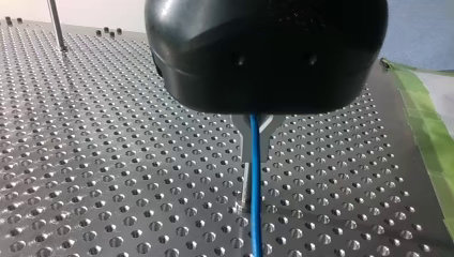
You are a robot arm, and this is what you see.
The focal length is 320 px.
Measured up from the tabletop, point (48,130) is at 0 millimetres.
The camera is 180 millimetres above the tabletop.
